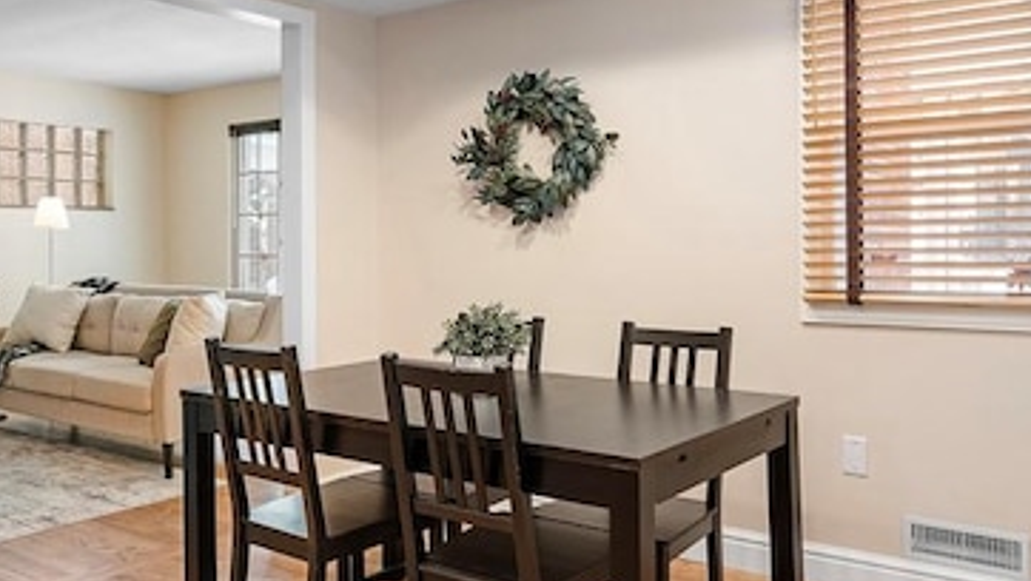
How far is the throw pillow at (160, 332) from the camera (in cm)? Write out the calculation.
Edges: (172, 298), (145, 366)
Physical size ~ 40.2 cm
Apparent size = sqrt((172 - 145)**2 + (366 - 298)**2) = 73 px
Focal length ~ 1000 px
Distance from the camera = focal length * physical size / apparent size = 1000 * 40.2 / 73 = 550.7 cm
